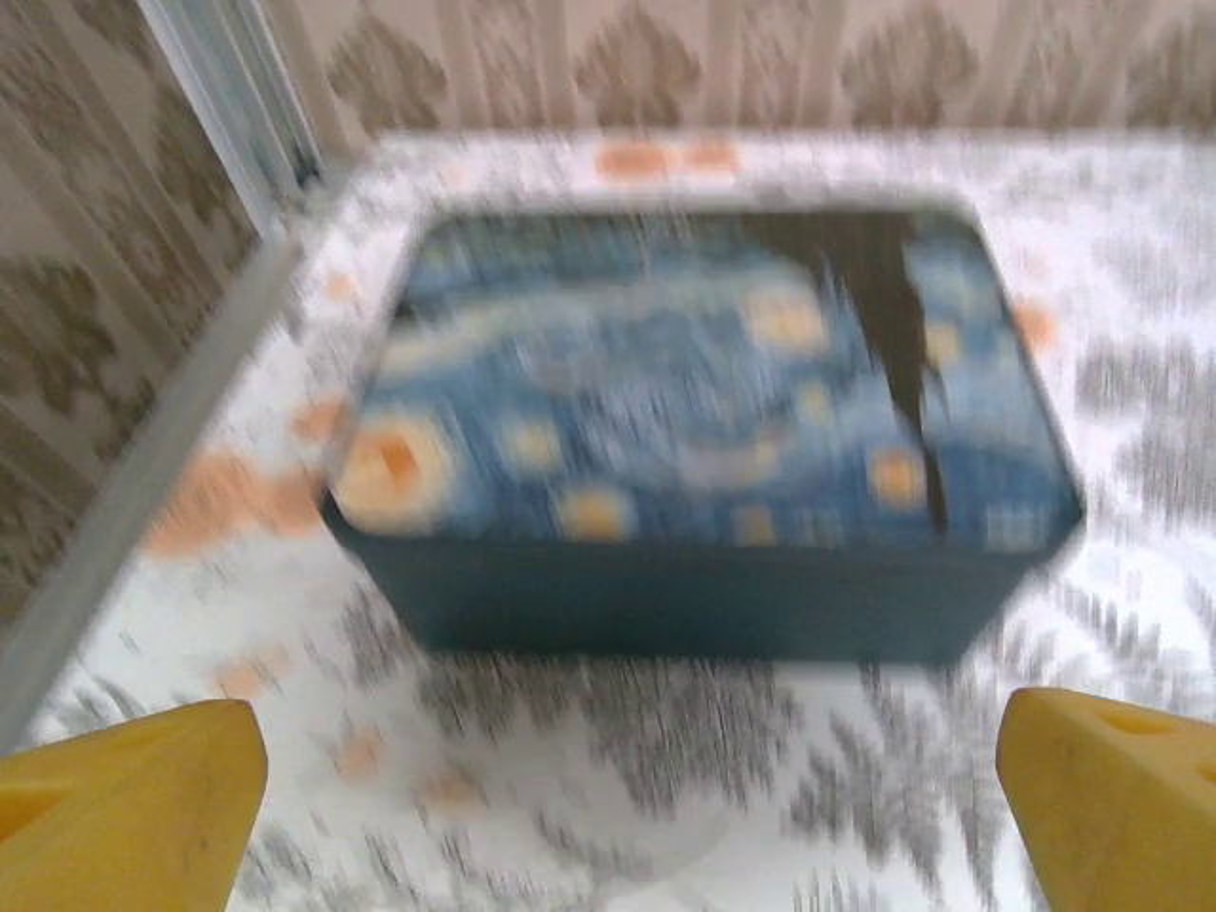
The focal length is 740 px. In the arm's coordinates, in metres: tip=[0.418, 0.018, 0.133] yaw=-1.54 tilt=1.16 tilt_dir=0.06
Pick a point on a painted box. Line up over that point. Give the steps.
Painted box: pixel (732, 436)
Where the gripper would land: (654, 900)
Gap right in the image ≈ 0.024 m
Gap up in the image ≈ 0.083 m
Image right, in the arm's axes = (cos(yaw), sin(yaw)) = (cos(-1.54), sin(-1.54)) = (0.031, -1.000)
Image up, in the arm's axes = (-sin(yaw), cos(yaw)) = (1.000, 0.031)
Move = gap right * image right + gap up * image up = 0.024 * (0.031, -1.000) + 0.083 * (1.000, 0.031) = (0.084, -0.021) m
Goal = tip + move = (0.418, 0.018) + (0.084, -0.021) = (0.502, -0.003) m
Length of the move = sqrt(0.084^2 + (-0.021)^2) = 0.087 m
Lined up already (within 0.02 m)? 0.087 >= 0.02, so no
